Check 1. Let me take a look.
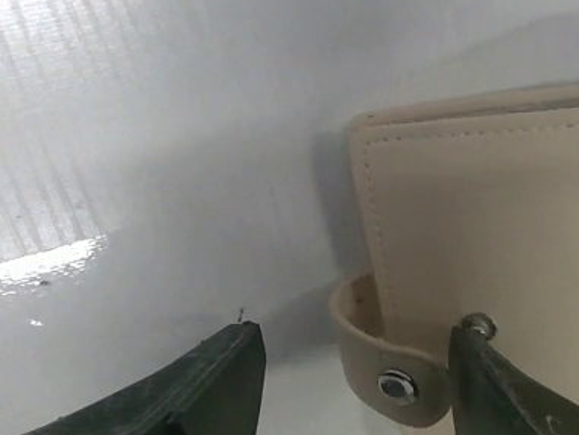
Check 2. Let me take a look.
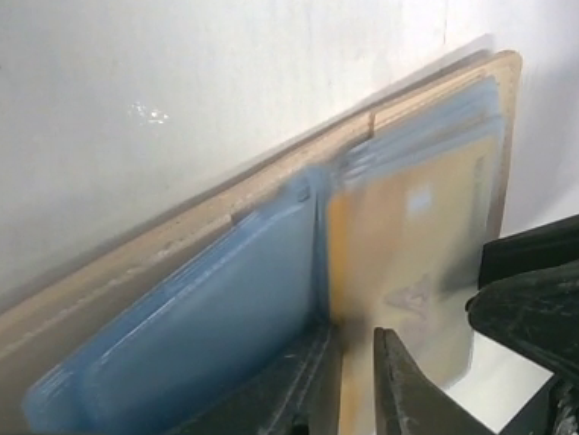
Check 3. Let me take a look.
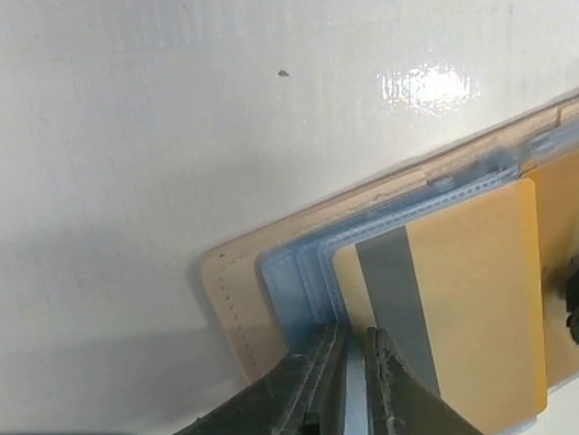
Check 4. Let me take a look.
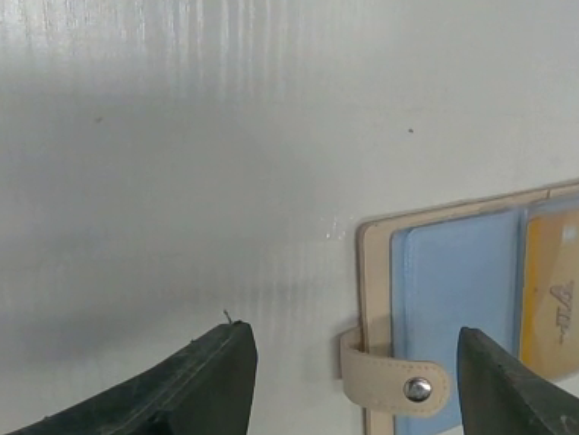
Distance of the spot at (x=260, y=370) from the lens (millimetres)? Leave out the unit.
216
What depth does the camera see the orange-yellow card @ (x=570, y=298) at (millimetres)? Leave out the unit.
273
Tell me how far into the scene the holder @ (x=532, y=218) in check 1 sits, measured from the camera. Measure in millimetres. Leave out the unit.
121
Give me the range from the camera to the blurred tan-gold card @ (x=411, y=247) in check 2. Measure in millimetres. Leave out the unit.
151
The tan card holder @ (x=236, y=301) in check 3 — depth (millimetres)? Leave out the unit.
139
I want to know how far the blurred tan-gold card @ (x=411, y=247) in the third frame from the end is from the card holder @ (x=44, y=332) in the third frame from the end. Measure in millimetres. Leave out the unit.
89
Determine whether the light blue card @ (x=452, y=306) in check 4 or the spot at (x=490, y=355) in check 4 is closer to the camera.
spot at (x=490, y=355) in check 4
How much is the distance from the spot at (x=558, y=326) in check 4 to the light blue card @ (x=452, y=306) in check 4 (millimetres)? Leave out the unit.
72
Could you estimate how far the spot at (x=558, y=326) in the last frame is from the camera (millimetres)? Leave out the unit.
274
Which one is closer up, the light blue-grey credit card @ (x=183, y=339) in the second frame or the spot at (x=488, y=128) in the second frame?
light blue-grey credit card @ (x=183, y=339) in the second frame
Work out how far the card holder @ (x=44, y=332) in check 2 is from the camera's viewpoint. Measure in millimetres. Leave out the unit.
94
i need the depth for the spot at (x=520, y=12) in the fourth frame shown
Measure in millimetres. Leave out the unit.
236
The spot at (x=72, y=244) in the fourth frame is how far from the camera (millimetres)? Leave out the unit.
182
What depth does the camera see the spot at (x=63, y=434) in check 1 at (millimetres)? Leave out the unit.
81
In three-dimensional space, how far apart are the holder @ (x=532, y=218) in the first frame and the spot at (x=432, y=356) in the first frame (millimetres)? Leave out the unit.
38
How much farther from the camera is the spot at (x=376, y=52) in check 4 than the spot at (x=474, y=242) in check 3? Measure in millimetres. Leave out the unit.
65
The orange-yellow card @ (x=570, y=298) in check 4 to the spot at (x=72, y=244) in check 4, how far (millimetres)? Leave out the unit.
221
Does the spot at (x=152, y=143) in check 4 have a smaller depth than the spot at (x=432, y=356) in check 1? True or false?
false
